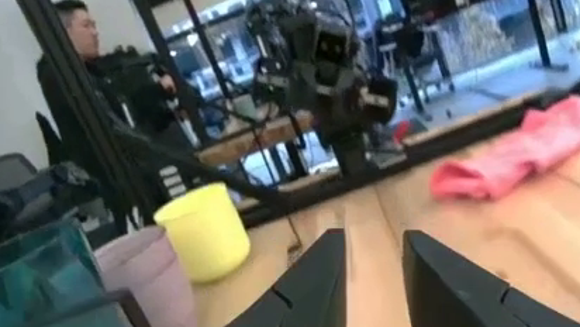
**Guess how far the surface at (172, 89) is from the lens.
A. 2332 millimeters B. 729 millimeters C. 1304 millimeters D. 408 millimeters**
A

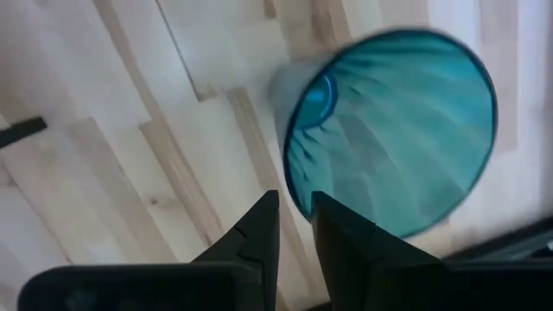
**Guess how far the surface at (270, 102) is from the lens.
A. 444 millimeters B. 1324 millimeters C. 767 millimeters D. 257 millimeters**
D

